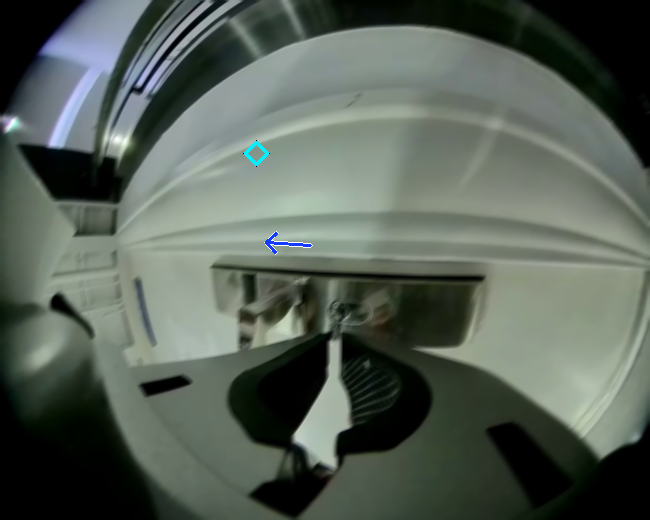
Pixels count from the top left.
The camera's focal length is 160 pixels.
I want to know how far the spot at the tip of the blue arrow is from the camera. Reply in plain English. 13.8 cm.
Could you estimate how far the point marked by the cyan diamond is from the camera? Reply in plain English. I'd estimate 11.9 cm.
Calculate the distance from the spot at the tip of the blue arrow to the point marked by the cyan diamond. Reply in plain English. I'd say 8.2 cm.
